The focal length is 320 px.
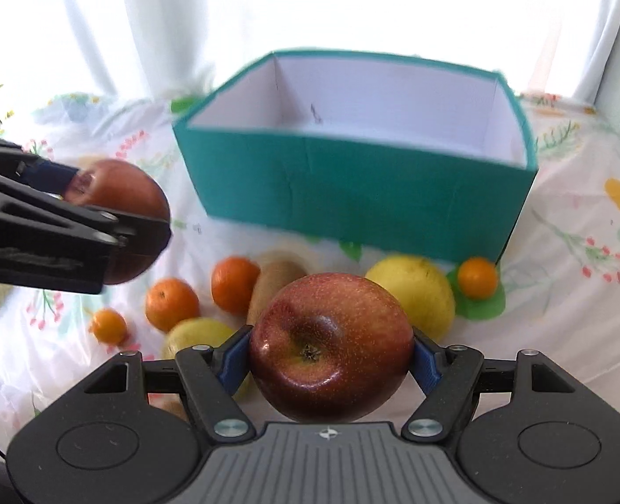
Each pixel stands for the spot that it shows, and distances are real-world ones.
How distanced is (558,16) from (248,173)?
1.892ft

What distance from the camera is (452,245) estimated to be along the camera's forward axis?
24.3 cm

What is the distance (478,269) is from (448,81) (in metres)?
0.23

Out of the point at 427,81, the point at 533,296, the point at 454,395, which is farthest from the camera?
the point at 427,81

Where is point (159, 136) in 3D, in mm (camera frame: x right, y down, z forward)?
(-243, -185, 467)

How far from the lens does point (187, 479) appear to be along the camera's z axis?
42 millimetres

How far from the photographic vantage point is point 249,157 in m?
0.24

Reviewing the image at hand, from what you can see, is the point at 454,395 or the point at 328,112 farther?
the point at 328,112

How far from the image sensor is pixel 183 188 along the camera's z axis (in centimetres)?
36.1

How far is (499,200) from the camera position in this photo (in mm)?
194

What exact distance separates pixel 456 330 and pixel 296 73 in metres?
0.35

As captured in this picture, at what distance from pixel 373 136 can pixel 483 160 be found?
9.20 inches

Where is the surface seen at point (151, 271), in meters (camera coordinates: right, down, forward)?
(-0.152, 0.018, 0.290)

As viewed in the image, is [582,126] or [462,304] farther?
[582,126]

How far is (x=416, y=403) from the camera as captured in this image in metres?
0.20

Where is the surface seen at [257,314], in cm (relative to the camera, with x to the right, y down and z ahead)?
(-3.4, 4.0, 20.7)

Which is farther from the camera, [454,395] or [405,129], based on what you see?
[405,129]

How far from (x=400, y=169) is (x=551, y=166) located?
0.29m

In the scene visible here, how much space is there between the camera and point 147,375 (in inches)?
3.23

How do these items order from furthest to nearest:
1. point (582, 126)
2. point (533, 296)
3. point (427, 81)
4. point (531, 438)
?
point (582, 126) > point (427, 81) > point (533, 296) > point (531, 438)

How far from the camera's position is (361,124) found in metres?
0.41

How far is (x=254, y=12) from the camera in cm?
39.6
